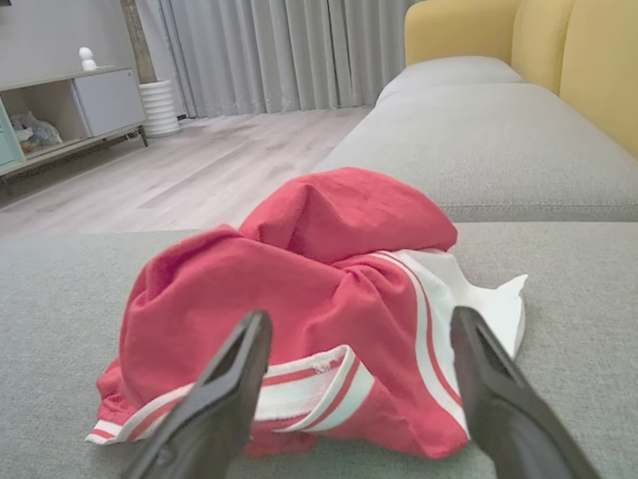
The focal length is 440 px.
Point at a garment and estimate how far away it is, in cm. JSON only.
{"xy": [310, 305], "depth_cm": 19.9}
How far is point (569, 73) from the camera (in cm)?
128.6
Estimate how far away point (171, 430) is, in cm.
7.0
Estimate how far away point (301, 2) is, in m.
3.293
